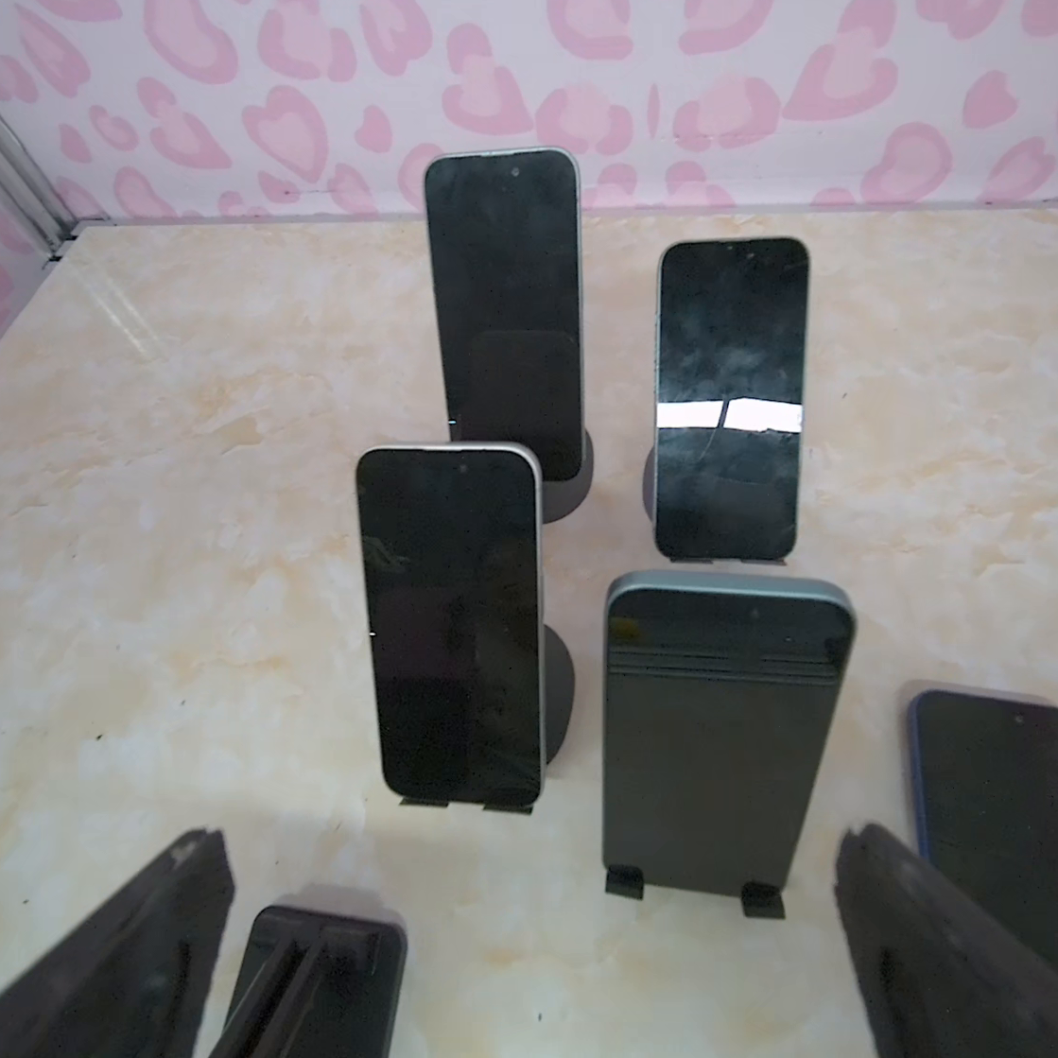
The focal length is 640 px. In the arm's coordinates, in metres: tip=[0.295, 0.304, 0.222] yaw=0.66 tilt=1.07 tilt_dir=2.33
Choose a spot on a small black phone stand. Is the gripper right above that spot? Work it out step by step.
Small black phone stand: pixel (277, 1030)
Going straight down, the gripper lands at: (602, 927)
Gap right in the image ≈ -0.115 m
Gap up in the image ≈ -0.030 m
Image right, in the arm's axes = (cos(yaw), sin(yaw)) = (cos(0.66), sin(0.66)) = (0.790, 0.613)
Image up, in the arm's axes = (-sin(yaw), cos(yaw)) = (-0.613, 0.790)
Move = gap right × image right + gap up × image up = -0.115 × (0.790, 0.613) + (-0.030) × (-0.613, 0.790) = (-0.072, -0.094) m
Goal = tip + move = (0.295, 0.304) + (-0.072, -0.094) = (0.223, 0.210) m
Length of the move = √((-0.072)² + (-0.094)²) = 0.118 m
Lined up (within 0.02 m)? 0.118 ≥ 0.02, so no
